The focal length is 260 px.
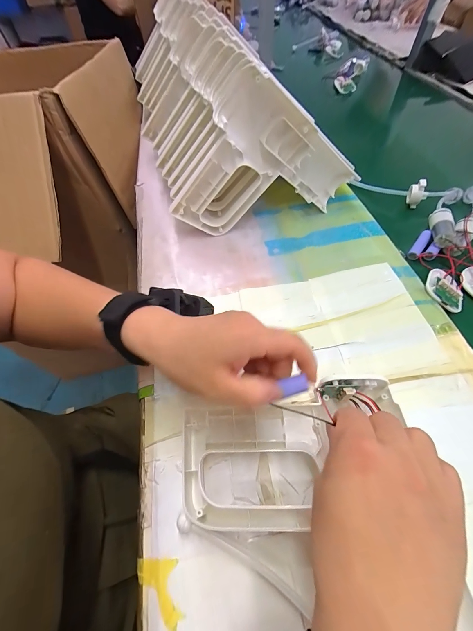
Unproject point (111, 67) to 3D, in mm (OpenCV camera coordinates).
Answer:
(-250, -493, 525)

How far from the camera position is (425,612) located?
0.343 ft

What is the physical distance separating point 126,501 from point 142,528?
0.317ft

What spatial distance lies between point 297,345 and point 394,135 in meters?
1.018

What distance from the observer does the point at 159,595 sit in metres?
0.189

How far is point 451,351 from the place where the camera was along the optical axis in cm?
27.3

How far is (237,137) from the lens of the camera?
1.037 ft

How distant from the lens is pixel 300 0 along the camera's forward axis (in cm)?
123.5

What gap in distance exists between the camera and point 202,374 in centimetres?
17.2

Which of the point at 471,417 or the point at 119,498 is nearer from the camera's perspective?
the point at 471,417

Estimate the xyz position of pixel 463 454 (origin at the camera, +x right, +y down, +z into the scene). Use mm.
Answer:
(190, 116, 221)

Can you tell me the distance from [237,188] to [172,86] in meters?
0.209

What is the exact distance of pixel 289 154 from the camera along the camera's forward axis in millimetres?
342

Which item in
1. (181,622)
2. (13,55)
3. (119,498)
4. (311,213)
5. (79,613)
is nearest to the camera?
(181,622)

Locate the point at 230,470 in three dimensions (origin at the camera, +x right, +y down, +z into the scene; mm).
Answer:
(-5, 135, 230)

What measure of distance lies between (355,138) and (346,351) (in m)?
1.838

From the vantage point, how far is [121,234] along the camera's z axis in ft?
1.715

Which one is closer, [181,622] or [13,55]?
[181,622]

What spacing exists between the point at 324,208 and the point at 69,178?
1.357ft

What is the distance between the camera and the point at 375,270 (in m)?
0.331

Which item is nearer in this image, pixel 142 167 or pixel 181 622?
pixel 181 622

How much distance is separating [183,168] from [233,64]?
0.127 meters

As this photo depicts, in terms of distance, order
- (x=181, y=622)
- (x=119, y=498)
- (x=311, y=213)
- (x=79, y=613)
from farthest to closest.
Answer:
1. (x=311, y=213)
2. (x=119, y=498)
3. (x=79, y=613)
4. (x=181, y=622)
